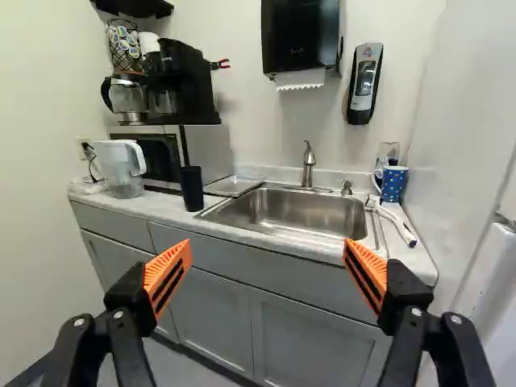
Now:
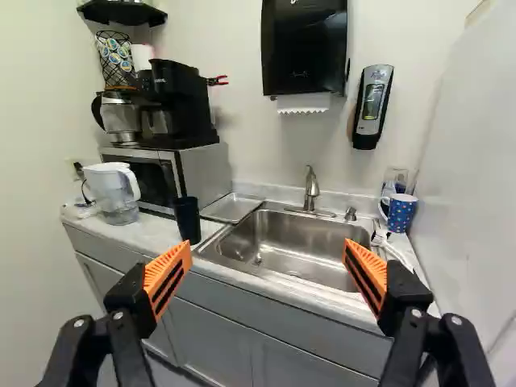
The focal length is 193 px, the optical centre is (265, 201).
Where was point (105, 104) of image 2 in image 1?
[114, 85]
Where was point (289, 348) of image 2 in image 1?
[287, 304]
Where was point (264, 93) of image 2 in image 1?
[264, 72]
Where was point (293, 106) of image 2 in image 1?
[290, 83]
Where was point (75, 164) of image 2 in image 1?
[83, 143]
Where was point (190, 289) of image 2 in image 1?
[193, 253]
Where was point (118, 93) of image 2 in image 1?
[127, 75]
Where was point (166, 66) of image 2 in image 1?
[173, 45]
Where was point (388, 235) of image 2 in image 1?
[381, 200]
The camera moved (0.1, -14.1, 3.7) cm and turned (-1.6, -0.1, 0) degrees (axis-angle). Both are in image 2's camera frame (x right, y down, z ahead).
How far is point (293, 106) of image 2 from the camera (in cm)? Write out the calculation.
Same point in image 1: (290, 83)
Lens distortion: small
With the camera's turn undone = (290, 83) rotated by (1.6, 0.1, 0) degrees = (291, 75)
Shift in y = 75 - 106 = -31 px
Pixels from centre = 75 - 201 = -126 px
Depth = (focal length × move down - pixels from centre × move ahead) / shift = (193 × (-14.1) - (-126) × 3.7) / (-31) = (-2721.3 - (-466.2)) / (-31) = -2255.1 / (-31) = 72.7 cm
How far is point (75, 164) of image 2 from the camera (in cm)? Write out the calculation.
Same point in image 1: (83, 143)
Lens distortion: small
With the camera's turn undone = (83, 143) rotated by (1.6, 0.1, 0) degrees = (82, 137)
Shift in y = 137 - 164 = -27 px
Pixels from centre = 137 - 201 = -64 px
Depth = (focal length × move down - pixels from centre × move ahead) / shift = (193 × (-14.1) - (-64) × 3.7) / (-27) = (-2721.3 - (-236.8)) / (-27) = -2484.5 / (-27) = 92.0 cm
